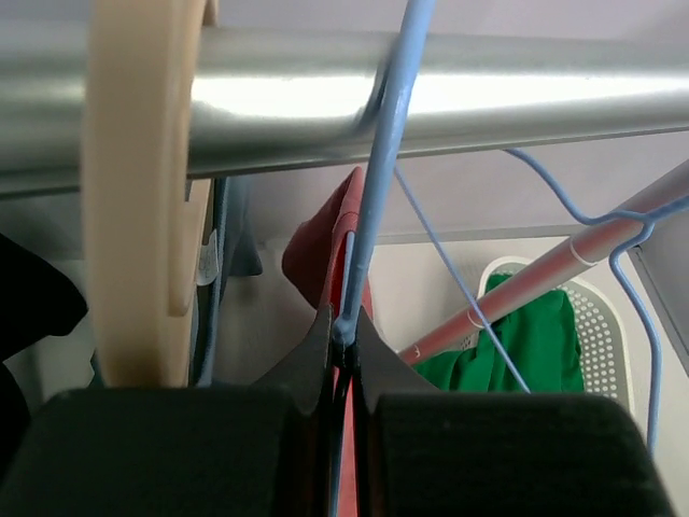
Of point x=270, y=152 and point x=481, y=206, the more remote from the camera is point x=481, y=206.
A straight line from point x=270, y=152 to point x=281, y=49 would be 1.9 centimeters long.
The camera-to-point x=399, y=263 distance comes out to 66.7 centimeters.
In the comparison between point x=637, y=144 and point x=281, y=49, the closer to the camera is point x=281, y=49.
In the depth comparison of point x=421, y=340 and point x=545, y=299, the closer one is point x=421, y=340.
